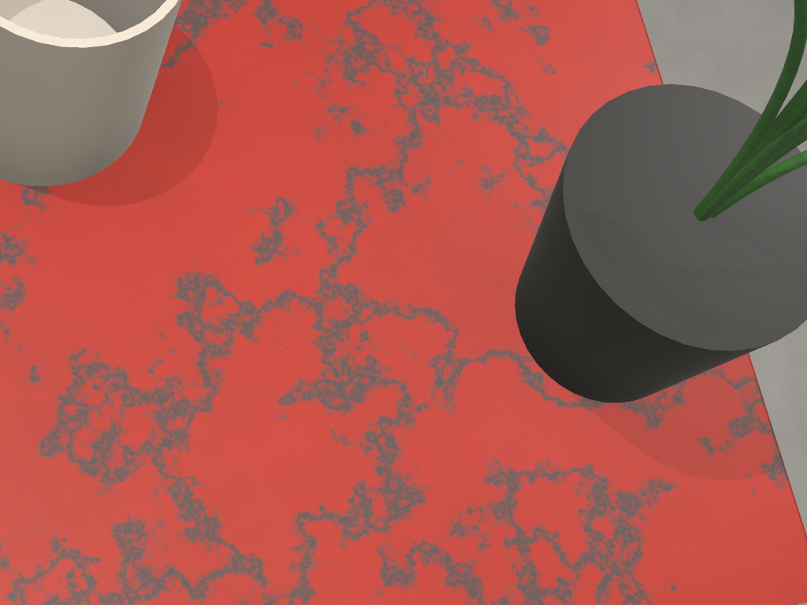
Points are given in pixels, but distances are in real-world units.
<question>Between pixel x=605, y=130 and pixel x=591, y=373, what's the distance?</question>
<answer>About 9 centimetres</answer>
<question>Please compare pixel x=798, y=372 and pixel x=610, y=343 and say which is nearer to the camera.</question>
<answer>Pixel x=610, y=343</answer>
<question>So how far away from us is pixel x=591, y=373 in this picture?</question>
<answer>About 62 centimetres</answer>
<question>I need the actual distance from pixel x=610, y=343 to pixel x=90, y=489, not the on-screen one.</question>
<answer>About 17 centimetres</answer>
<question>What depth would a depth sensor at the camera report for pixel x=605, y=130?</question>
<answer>About 59 centimetres</answer>
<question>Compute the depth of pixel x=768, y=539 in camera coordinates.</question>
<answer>About 64 centimetres</answer>
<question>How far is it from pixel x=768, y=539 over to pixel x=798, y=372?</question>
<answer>About 85 centimetres</answer>
